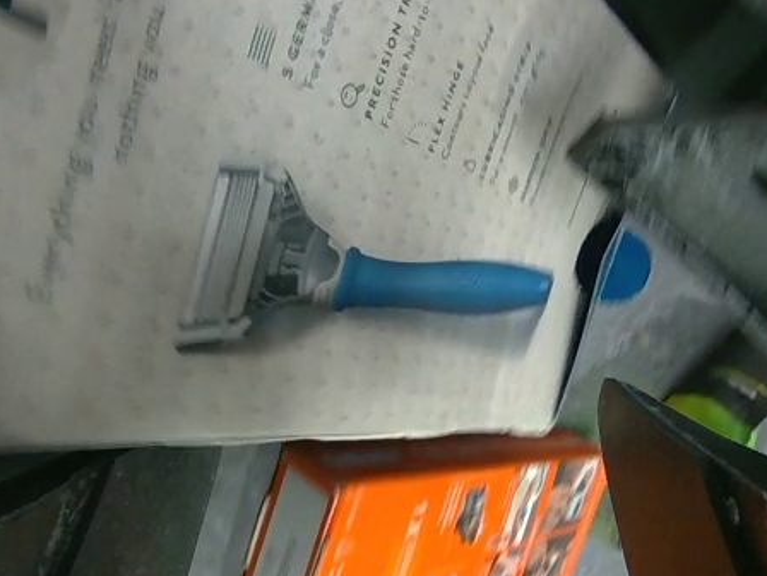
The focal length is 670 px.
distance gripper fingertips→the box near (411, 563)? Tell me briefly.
Estimated at 6.6 centimeters.
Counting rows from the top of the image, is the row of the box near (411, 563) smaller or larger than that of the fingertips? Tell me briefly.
The row number is larger for the box near (411, 563).
